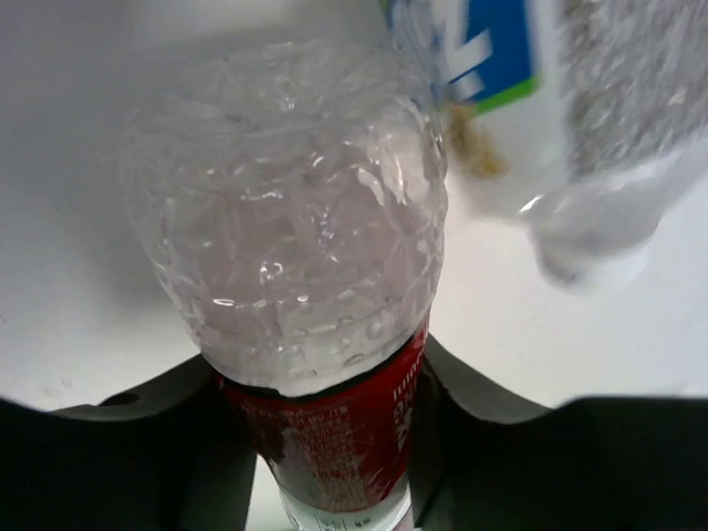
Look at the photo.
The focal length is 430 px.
please estimate depth for the spot at (243, 430)
Use a full sentence. The scene depth at the spot at (243, 430) is 0.102 meters.
please estimate depth for the spot at (14, 397)
Use a full sentence. The scene depth at the spot at (14, 397) is 0.167 meters.
please estimate depth for the spot at (547, 341)
Use a full sentence. The scene depth at the spot at (547, 341) is 0.224 meters.
please estimate depth for the spot at (318, 241)
Use a full sentence. The scene depth at the spot at (318, 241) is 0.076 meters.
please estimate depth for the spot at (529, 290)
Use a full sentence. The scene depth at the spot at (529, 290) is 0.193 meters.
please estimate depth for the spot at (347, 247)
Use a full sentence. The scene depth at the spot at (347, 247) is 0.077 meters.
